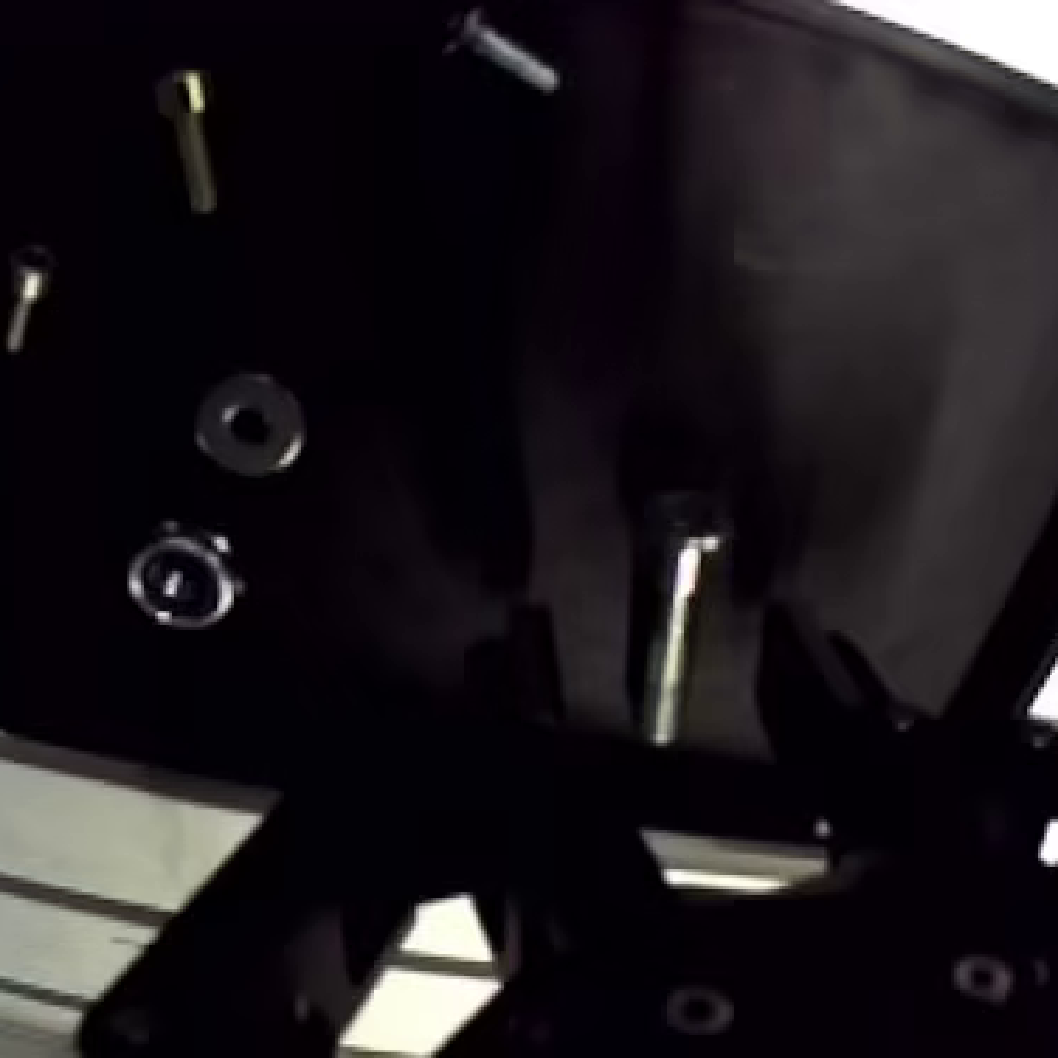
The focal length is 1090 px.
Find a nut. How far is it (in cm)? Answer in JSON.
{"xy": [181, 575], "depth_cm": 17.8}
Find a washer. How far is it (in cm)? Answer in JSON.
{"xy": [246, 423], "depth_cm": 16.8}
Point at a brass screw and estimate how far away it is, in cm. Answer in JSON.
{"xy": [189, 136], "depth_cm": 14.1}
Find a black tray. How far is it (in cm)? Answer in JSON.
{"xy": [918, 313], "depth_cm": 15.8}
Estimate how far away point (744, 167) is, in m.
0.15
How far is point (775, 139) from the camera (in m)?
0.14
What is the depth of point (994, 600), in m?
0.19
